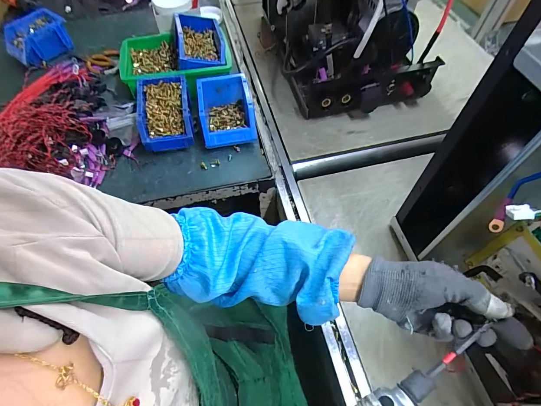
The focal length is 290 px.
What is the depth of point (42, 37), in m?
0.744
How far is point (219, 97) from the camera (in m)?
0.592
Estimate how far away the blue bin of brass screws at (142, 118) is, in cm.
63.1
